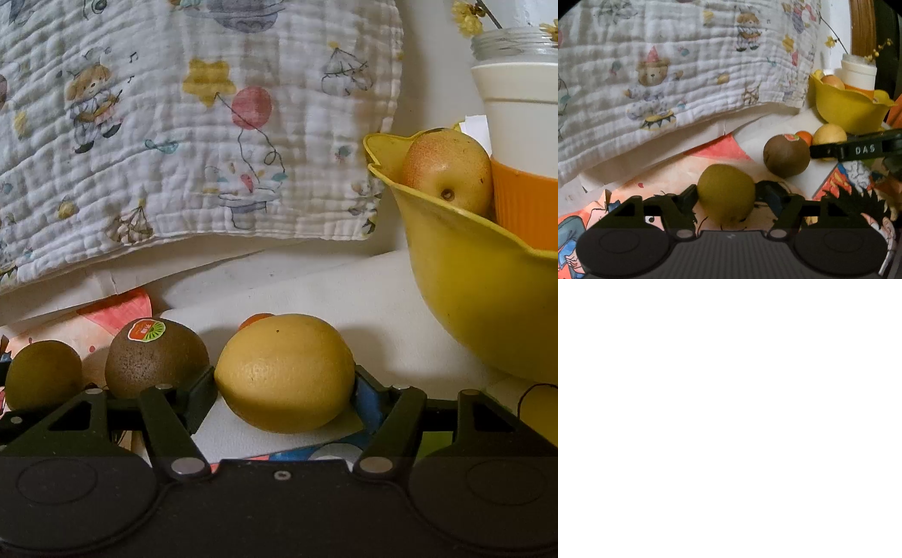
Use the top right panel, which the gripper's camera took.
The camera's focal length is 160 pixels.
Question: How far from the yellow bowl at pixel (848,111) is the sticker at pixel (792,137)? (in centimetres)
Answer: Roughly 15.6 centimetres

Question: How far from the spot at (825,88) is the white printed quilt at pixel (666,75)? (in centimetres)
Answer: Roughly 26.9 centimetres

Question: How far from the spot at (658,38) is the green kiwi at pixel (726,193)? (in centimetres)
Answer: Roughly 14.7 centimetres

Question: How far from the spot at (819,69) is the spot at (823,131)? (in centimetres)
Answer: Roughly 23.8 centimetres

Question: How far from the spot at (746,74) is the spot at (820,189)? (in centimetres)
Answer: Roughly 17.1 centimetres

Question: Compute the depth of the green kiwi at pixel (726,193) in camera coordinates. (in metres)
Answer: Roughly 0.124 metres

